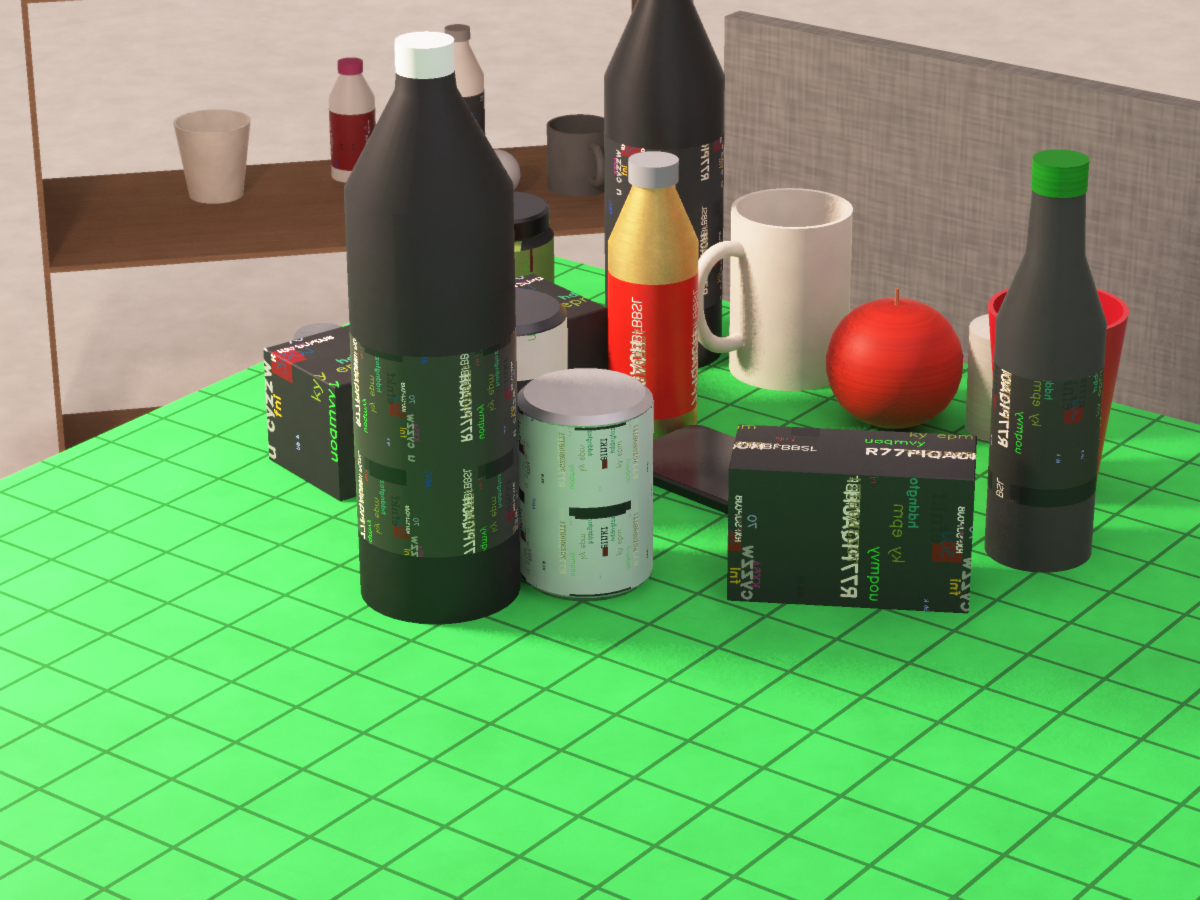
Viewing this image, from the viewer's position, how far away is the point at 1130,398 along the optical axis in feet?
7.281

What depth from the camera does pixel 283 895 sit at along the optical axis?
138.8 cm

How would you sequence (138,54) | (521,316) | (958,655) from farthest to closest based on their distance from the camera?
(138,54) → (521,316) → (958,655)

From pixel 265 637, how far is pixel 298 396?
208mm

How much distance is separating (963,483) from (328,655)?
0.347 m

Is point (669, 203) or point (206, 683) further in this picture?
point (669, 203)

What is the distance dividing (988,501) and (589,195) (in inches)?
75.82

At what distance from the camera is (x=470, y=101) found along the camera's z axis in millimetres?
3570

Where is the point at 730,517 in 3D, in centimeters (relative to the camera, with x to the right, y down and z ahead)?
(7.0, 3.6, 163.5)

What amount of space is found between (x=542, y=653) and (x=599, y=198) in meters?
2.011

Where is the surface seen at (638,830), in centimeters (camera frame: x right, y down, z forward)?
(1.8, 18.0, 143.8)

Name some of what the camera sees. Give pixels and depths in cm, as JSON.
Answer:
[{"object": "can", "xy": [585, 484], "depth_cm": 162.3}, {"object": "box", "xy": [851, 518], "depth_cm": 162.6}]

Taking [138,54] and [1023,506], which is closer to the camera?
[1023,506]

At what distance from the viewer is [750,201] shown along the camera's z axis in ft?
6.356

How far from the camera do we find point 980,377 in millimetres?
1838

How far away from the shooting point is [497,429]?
63.13 inches

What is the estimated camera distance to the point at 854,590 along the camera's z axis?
5.391ft

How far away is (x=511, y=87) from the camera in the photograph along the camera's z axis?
5023 millimetres
